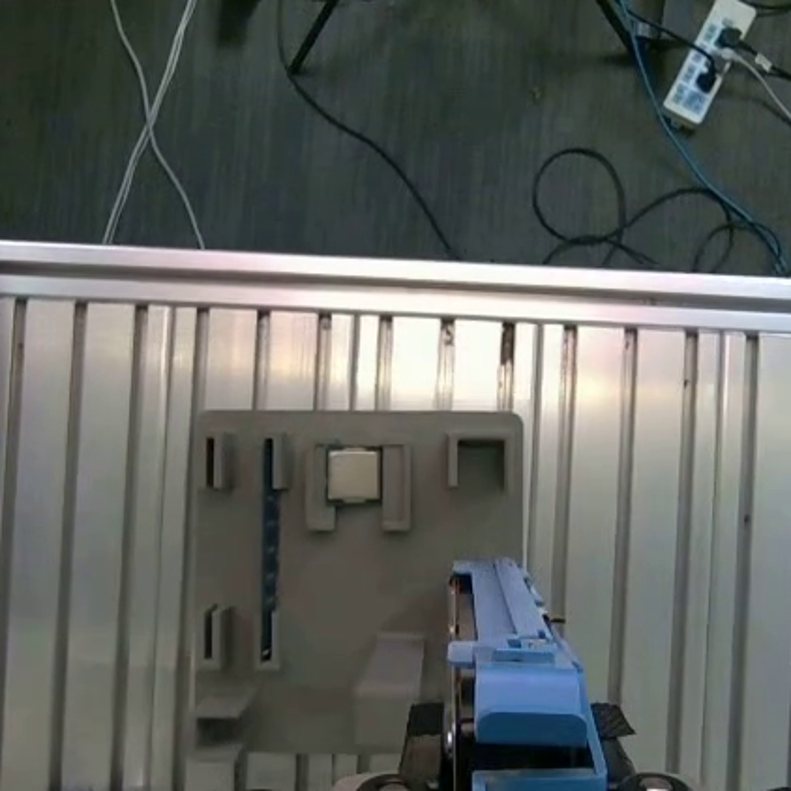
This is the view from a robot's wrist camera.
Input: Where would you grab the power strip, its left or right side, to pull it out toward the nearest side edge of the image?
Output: right
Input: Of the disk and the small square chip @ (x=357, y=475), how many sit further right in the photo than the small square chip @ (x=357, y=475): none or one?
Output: one
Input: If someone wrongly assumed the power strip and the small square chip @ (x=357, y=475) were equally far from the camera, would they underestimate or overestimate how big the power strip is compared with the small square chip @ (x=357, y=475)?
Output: underestimate
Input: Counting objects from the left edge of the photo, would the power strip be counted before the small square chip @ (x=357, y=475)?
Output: no
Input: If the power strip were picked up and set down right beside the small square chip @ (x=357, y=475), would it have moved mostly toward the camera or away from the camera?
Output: toward the camera
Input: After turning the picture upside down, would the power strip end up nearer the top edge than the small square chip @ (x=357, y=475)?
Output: no
